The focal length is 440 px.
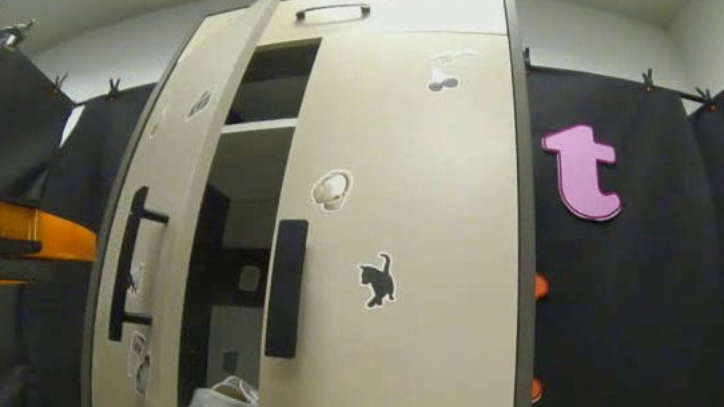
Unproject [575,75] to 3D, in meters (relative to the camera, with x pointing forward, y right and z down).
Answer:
(1.015, 0.542, -0.427)

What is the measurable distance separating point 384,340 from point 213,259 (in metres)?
0.520

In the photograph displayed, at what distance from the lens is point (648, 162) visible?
2.835 feet

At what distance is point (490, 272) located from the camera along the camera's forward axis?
401 millimetres

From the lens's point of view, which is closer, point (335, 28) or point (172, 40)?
point (335, 28)

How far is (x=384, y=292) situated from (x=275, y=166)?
0.357 m

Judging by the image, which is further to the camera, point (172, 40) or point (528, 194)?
point (172, 40)

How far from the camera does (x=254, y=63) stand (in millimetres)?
661

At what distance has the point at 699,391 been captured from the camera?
0.593 meters

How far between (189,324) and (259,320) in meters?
0.139

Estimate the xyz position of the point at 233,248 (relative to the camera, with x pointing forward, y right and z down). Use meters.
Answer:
(0.840, -0.262, 0.093)

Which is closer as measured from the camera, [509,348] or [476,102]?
[509,348]

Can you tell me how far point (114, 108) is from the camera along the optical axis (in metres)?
1.097

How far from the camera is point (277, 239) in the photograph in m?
0.428

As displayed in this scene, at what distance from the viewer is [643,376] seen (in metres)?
0.656

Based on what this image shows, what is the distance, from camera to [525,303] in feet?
1.245

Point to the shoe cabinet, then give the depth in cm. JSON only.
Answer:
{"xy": [398, 347], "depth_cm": 39.0}

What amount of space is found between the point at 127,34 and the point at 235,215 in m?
2.083
